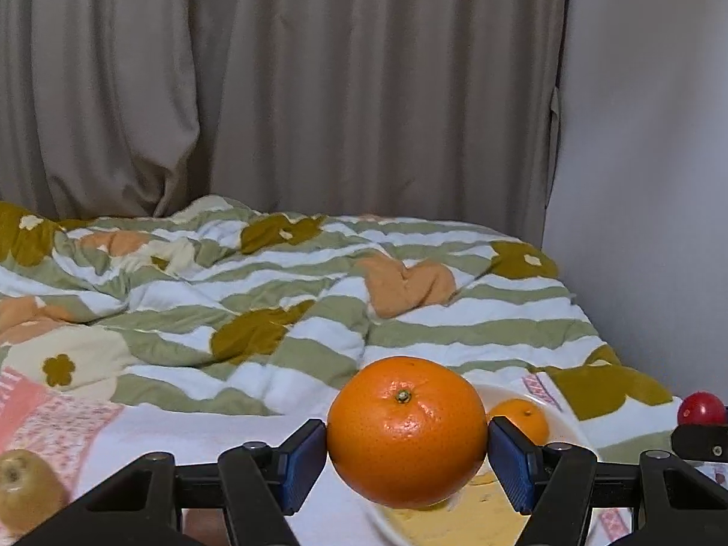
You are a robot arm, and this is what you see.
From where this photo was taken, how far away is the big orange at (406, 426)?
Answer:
The camera is 5.3 inches from the big orange at (406, 426).
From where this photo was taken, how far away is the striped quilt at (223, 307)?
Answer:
The camera is 33.1 inches from the striped quilt.
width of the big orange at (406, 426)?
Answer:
Something like 2.1 inches.
